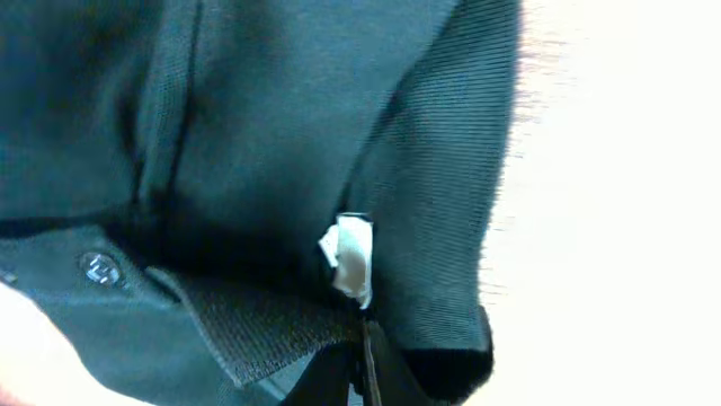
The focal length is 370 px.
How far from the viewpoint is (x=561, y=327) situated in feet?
0.547

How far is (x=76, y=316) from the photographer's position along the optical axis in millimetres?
149

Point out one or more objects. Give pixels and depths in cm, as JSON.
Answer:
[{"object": "dark fabric", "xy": [259, 124], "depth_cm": 13.4}, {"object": "white tag", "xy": [350, 258], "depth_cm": 13.3}]

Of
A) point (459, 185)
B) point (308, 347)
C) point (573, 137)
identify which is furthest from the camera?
point (573, 137)

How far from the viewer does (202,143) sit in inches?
5.48

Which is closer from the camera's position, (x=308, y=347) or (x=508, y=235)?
(x=308, y=347)

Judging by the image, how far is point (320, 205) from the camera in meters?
0.139

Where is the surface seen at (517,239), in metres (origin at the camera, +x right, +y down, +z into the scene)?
(0.069, 0.016, 0.158)

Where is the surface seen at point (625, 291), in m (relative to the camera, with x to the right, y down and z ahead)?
(0.115, 0.038, 0.155)

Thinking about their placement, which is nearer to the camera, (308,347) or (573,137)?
(308,347)

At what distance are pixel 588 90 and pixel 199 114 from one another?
145 millimetres

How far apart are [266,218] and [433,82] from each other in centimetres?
7.8

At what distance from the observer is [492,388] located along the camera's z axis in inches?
7.32

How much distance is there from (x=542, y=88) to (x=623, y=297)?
0.097 metres

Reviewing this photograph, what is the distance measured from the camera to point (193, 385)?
157mm

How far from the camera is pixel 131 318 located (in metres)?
0.146

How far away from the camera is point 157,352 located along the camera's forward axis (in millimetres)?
151

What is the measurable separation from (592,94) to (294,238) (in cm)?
12.3
